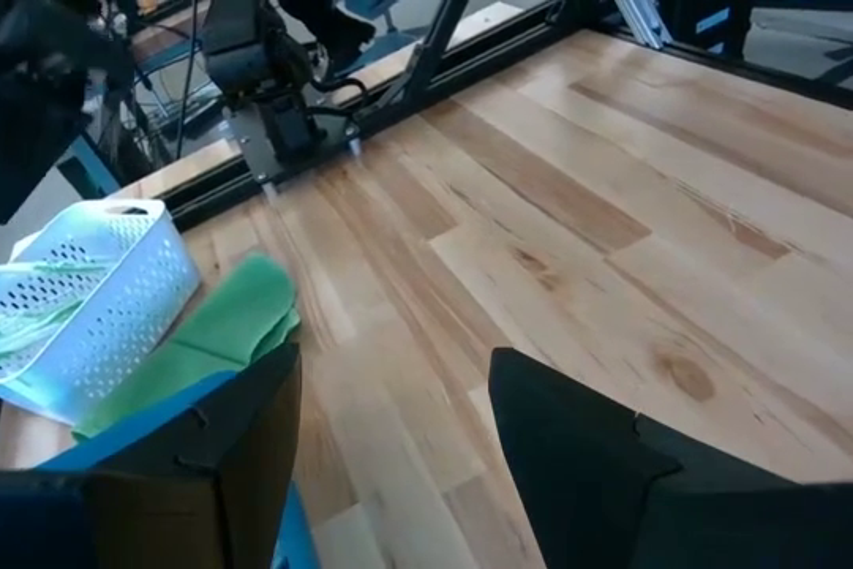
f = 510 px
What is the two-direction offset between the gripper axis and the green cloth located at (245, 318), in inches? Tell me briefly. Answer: You'd move 3.9 inches to the left and 4.4 inches down.
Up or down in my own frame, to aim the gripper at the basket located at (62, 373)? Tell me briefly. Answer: It's down.
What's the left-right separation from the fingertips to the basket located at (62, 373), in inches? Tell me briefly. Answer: For the basket: 8.7 inches to the left.
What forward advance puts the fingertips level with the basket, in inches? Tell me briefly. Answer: About 8.9 inches.
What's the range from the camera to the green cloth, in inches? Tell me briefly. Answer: The camera is 16.7 inches from the green cloth.
